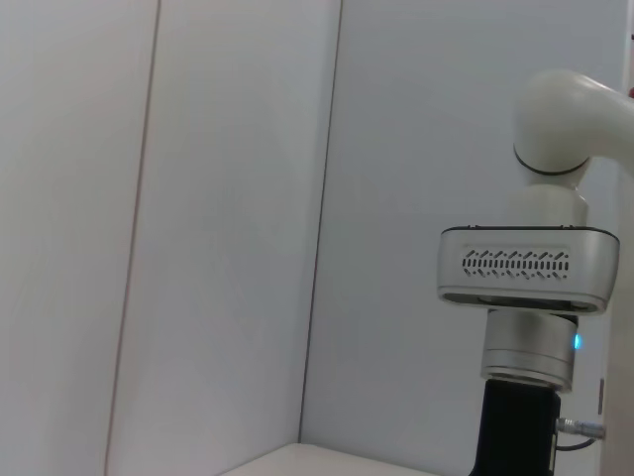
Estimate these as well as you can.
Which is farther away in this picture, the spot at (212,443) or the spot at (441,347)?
spot at (441,347)
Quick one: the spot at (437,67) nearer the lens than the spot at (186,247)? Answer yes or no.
No.
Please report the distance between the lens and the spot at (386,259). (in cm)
85.6
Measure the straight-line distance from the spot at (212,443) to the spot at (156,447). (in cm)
10.1
